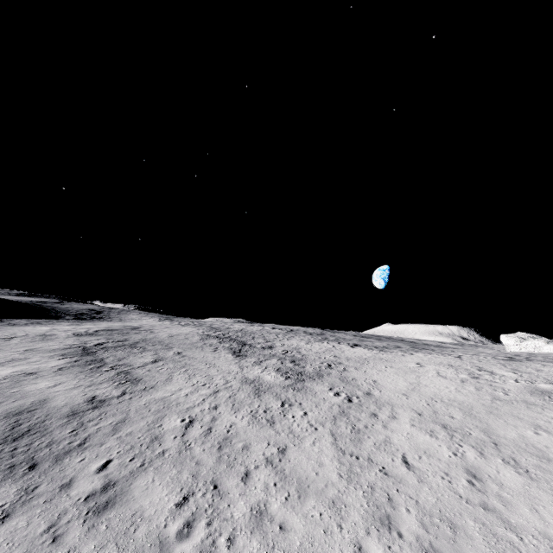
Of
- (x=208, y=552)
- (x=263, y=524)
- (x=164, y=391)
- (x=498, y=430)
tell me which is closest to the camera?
(x=208, y=552)

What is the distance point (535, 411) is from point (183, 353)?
2664 cm

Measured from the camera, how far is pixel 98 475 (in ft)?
31.3

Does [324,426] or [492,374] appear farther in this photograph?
[492,374]

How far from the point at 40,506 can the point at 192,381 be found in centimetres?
1137

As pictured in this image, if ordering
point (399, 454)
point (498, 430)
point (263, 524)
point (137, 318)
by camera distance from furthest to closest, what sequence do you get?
point (137, 318), point (498, 430), point (399, 454), point (263, 524)

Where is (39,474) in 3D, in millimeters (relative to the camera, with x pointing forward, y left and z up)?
(9484, 8136, -6802)

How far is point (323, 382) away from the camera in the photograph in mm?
19766

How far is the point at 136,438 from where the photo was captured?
11898mm

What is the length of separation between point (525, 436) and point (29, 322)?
212 ft

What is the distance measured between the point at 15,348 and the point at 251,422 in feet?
84.0

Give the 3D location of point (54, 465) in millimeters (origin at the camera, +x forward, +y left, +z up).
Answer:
(9992, 8009, -6823)

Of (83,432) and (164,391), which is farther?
(164,391)

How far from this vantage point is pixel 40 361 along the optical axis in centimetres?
2206

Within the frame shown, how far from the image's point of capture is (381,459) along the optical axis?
34.2 ft

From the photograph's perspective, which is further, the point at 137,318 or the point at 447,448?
the point at 137,318

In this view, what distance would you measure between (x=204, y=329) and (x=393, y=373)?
39.8 metres

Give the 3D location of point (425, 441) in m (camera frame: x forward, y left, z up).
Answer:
(11.48, -6.19, -6.87)

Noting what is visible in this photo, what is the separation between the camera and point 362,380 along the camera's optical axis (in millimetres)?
20188

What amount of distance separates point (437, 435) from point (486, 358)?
73.0ft

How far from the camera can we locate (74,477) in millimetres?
9414

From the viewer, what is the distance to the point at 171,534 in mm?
7348

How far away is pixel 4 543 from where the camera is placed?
7.03 metres
